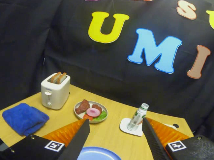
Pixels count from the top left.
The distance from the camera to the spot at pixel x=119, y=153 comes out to 35.4 cm.
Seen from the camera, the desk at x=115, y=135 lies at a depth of 48.0 cm.
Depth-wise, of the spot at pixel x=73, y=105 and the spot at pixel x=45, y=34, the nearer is the spot at pixel x=73, y=105.
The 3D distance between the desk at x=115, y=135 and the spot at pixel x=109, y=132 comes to 3.6 cm.
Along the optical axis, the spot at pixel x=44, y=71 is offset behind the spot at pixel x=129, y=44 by 27.5 cm.
